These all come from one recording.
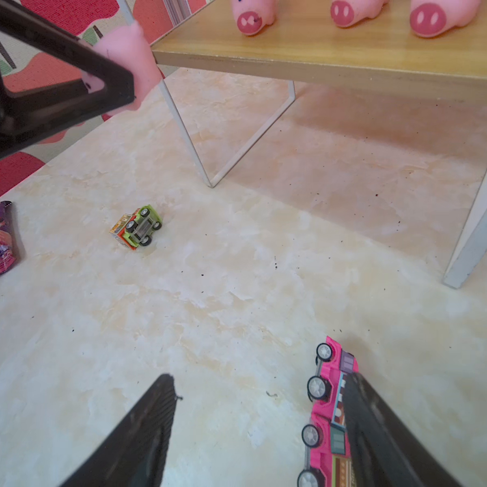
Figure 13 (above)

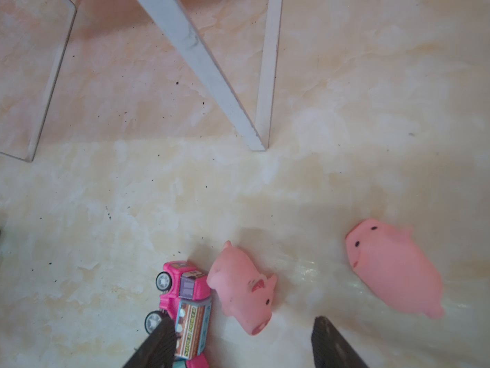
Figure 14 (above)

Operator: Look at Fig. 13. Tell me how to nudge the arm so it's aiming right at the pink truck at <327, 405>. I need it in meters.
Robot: Go 0.045 metres to the right and 0.084 metres down.
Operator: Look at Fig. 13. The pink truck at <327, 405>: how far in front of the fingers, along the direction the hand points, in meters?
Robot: 0.050 metres from the fingertips.
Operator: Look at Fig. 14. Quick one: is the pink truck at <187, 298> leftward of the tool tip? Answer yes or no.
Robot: Yes
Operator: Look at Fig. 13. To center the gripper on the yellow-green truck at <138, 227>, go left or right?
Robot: I'm going with left.
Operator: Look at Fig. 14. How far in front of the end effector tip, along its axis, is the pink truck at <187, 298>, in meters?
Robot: 0.041 metres in the pointing direction.
